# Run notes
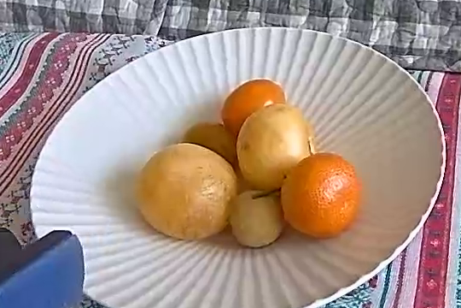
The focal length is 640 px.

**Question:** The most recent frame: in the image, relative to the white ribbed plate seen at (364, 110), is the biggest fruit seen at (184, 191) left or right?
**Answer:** left

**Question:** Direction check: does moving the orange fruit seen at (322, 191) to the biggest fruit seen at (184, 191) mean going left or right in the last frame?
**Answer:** left

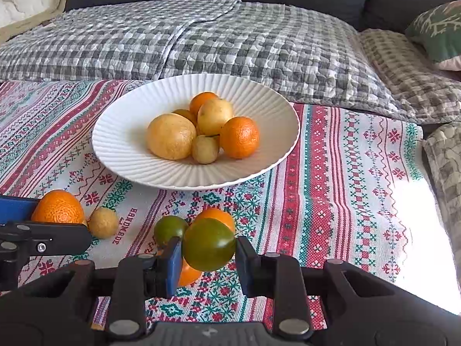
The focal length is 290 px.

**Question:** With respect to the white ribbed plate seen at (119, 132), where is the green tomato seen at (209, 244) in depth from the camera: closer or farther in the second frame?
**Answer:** closer

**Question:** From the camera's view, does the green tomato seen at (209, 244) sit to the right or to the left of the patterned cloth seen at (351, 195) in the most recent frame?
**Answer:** left

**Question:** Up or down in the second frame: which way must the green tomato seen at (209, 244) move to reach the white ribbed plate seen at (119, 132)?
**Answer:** up

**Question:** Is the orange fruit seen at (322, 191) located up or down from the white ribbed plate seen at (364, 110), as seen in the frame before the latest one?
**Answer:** down

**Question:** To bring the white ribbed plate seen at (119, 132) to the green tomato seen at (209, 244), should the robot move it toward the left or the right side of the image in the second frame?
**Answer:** right

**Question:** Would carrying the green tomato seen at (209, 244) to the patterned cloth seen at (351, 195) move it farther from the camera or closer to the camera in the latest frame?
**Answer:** farther

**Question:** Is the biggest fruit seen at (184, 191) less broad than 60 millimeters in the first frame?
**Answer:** yes

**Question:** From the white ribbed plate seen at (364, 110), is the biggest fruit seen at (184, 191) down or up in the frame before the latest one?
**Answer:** down

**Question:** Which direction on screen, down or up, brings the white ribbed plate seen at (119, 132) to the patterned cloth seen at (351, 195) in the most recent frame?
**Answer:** down

